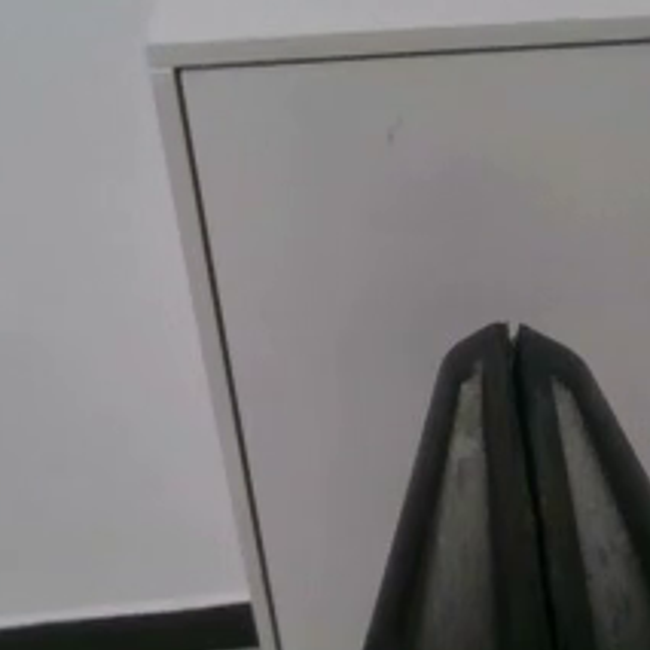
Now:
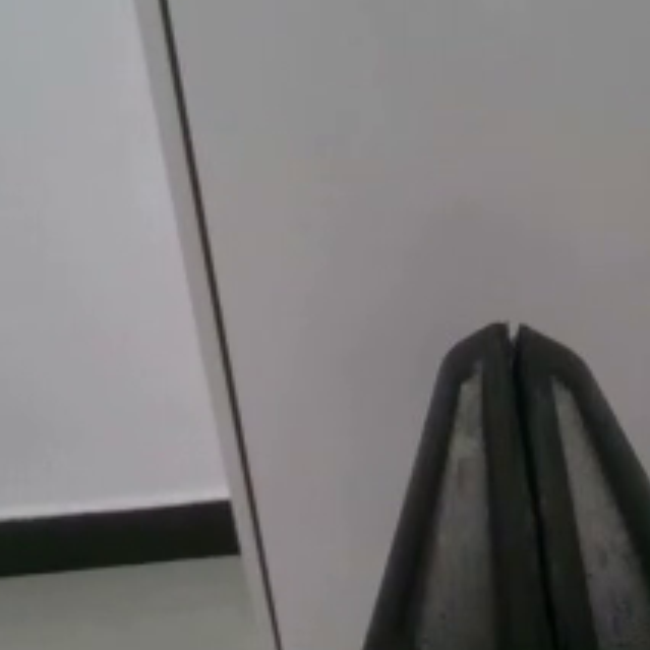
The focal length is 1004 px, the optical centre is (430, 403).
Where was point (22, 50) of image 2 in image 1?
[79, 253]
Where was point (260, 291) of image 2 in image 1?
[296, 523]
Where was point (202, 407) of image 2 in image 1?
[228, 527]
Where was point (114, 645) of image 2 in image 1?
out of view
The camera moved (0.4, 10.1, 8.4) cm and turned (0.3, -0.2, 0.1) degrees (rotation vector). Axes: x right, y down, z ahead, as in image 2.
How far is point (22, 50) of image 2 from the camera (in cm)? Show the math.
In image 1: (79, 253)
Lens distortion: small
Without the rotation = (79, 253) rotated by (-0.3, 0.2, -0.1) degrees = (83, 259)
Disparity in y = 259 - 50 = 209 px
Pixels from centre = 259 - 403 = -144 px
Depth = (focal length × move down - pixels from centre × move ahead) / disparity = (1004 × 10.1 - (-144) × 8.4) / 209 = (10140.4 - (-1209.6)) / 209 = 11350 / 209 = 54.3 cm
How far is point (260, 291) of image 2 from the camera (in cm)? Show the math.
In image 1: (296, 523)
Lens distortion: small
Without the rotation = (296, 523) rotated by (-0.3, 0.2, -0.1) degrees = (300, 529)
Disparity in y = 529 - 291 = 238 px
Pixels from centre = 529 - 403 = 126 px
Depth = (focal length × move down - pixels from centre × move ahead) / disparity = (1004 × 10.1 - 126 × 8.4) / 238 = (10140.4 - 1058.4) / 238 = 9082 / 238 = 38.2 cm
